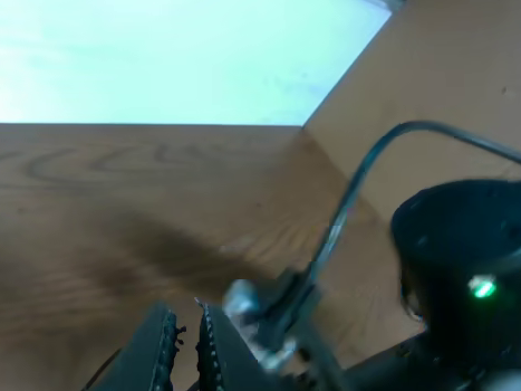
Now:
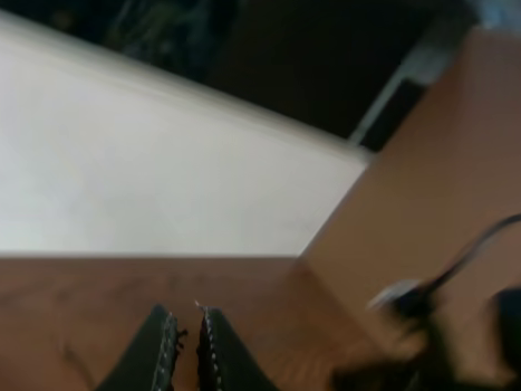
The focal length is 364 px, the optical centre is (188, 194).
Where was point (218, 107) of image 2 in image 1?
out of view
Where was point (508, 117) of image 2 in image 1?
out of view
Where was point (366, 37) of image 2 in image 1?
out of view
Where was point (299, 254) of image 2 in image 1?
[303, 123]
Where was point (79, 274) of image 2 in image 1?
[52, 144]
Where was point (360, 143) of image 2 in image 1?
out of view
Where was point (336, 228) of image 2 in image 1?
[346, 93]
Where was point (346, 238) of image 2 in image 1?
[356, 104]
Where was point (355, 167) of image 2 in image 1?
[378, 15]
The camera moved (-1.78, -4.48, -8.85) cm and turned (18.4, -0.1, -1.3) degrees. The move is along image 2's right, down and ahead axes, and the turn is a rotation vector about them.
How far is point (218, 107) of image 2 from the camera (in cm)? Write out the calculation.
In image 1: out of view, so can't triangulate
Depth by eye ≈ 67.4 cm
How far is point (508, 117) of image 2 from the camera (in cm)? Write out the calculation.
In image 1: out of view, so can't triangulate
Depth by eye ≈ 77.2 cm
